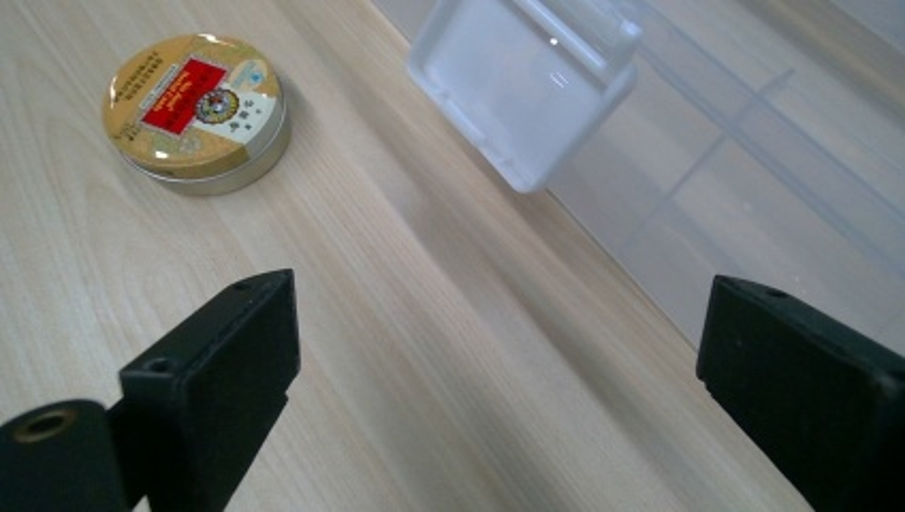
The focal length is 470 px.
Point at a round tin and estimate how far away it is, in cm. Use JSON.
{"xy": [197, 122], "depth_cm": 18.7}
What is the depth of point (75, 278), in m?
0.183
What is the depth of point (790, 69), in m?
0.245
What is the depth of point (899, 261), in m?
0.205
